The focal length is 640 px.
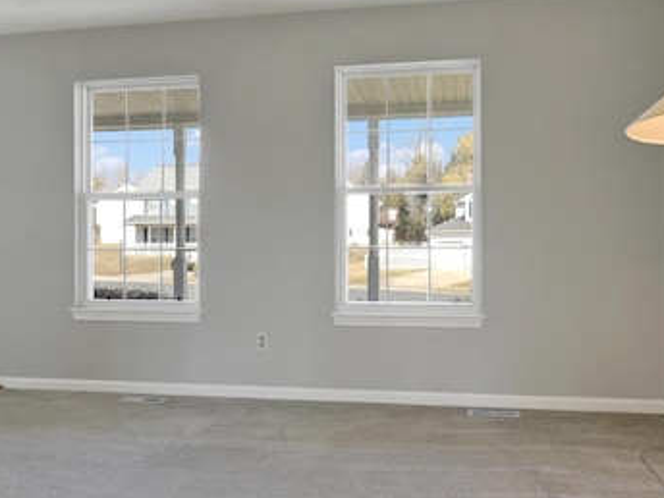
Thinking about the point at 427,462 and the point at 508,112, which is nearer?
the point at 427,462

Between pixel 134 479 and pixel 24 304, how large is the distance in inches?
97.1

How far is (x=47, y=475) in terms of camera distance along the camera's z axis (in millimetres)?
2857

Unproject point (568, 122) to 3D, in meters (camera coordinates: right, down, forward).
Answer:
(1.50, -0.80, 4.15)

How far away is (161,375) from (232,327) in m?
0.65

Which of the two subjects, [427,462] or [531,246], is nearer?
[427,462]

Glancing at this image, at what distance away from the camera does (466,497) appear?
104 inches

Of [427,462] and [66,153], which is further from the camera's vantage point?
[66,153]

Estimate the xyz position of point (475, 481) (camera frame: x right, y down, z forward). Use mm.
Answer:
(635, 1031, 2826)

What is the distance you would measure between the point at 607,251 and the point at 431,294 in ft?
3.74

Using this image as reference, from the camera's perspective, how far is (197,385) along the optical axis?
4.53 meters

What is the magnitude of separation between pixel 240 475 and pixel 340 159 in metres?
2.31

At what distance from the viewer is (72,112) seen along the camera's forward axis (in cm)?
471

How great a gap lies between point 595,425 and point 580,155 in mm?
1671

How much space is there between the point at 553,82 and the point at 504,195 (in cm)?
78

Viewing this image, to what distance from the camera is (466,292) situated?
4350 mm

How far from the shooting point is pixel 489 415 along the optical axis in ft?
13.0

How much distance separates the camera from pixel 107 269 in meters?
4.82

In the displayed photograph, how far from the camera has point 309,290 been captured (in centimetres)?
440

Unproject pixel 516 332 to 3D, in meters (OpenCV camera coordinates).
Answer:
(1.20, 0.55, 4.19)

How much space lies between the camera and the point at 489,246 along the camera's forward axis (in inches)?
166
